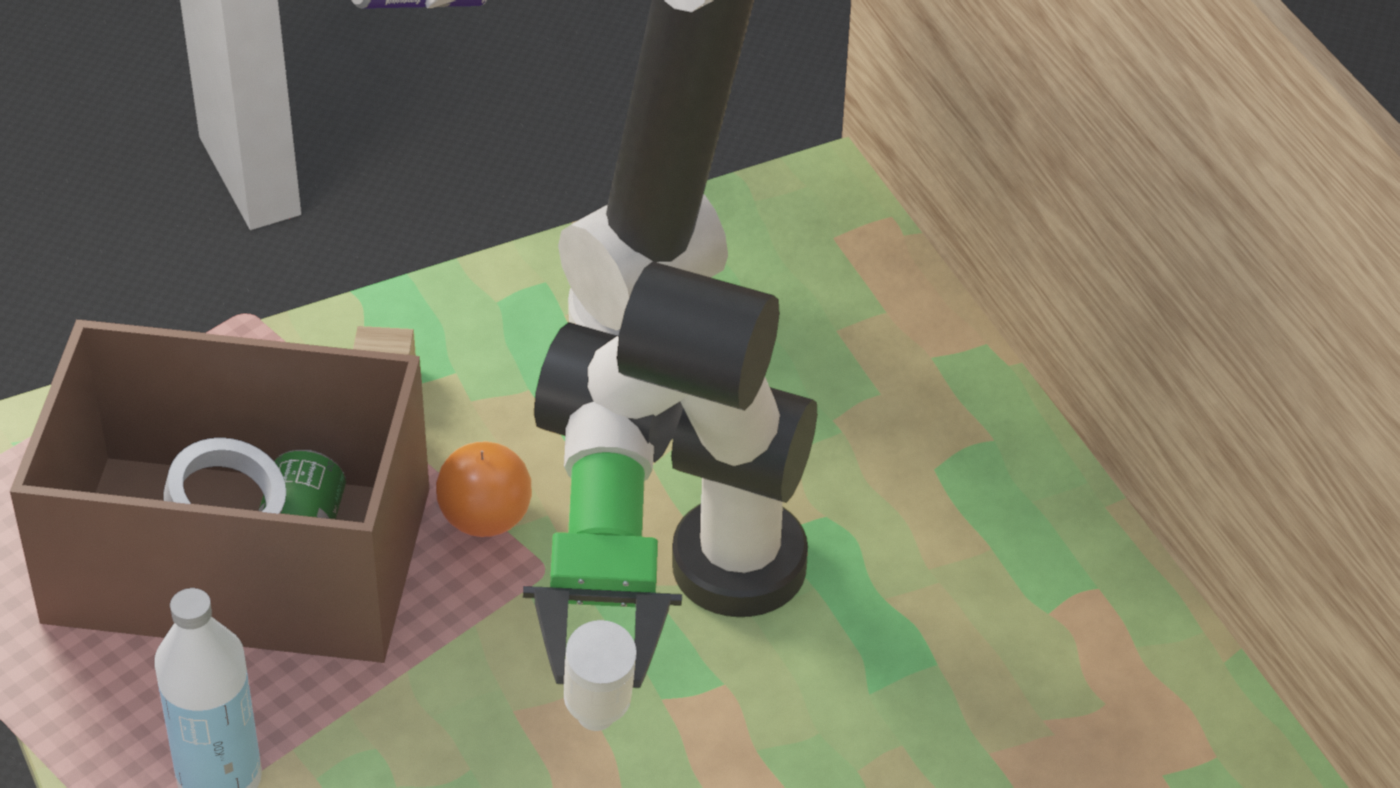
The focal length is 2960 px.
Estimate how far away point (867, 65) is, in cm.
288.6
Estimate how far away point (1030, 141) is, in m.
2.61
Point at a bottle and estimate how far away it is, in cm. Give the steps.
Position in the image: (599, 674)
Opposite edges: (565, 673), (632, 678)
Size in pixels = sqrt((632 - 565)^2 + (678 - 673)^2) = 67 px
Real size ≈ 4.9 cm
Depth = focal length * real size / size in pixels = 2960 * 4.9 / 67 = 216.5 cm
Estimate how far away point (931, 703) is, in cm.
249.0
